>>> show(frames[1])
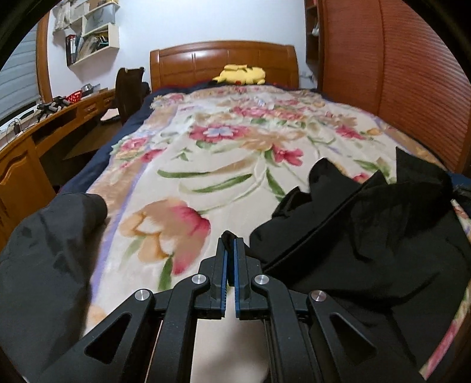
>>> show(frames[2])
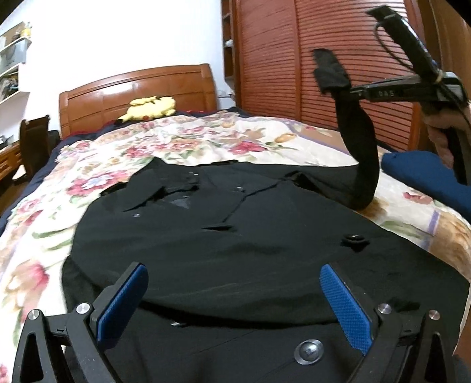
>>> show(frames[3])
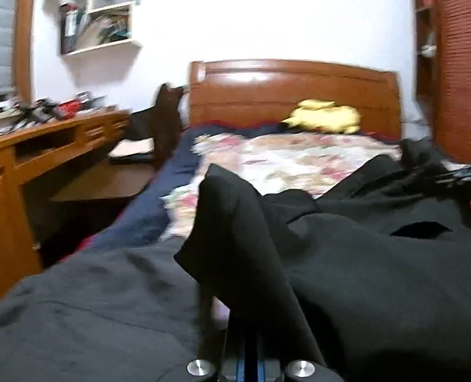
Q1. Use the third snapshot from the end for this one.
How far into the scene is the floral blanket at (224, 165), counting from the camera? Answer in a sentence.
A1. The distance from the camera to the floral blanket at (224, 165) comes out to 40.9 centimeters.

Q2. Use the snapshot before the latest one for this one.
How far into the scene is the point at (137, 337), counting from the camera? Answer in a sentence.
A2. The camera is separated from the point at (137, 337) by 14.8 centimeters.

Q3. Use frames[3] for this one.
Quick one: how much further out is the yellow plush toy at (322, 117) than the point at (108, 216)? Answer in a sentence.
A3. The difference in camera distance, the yellow plush toy at (322, 117) minus the point at (108, 216), is 54.7 centimeters.

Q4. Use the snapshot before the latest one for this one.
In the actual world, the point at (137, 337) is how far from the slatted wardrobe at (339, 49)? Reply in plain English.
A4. Straight-line distance, the point at (137, 337) to the slatted wardrobe at (339, 49): 114.3 centimeters.

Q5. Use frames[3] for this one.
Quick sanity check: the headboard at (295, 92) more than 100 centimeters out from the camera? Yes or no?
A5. yes

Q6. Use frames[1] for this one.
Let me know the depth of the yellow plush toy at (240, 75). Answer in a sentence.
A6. The yellow plush toy at (240, 75) lies at roughly 131.5 centimeters from the camera.

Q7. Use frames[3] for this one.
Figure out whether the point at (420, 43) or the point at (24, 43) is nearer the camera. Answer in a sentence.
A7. Comparing the point at (24, 43) and the point at (420, 43), the smaller distance from the camera belongs to the point at (24, 43).

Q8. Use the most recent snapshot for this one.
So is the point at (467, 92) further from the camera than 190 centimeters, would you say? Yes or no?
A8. no

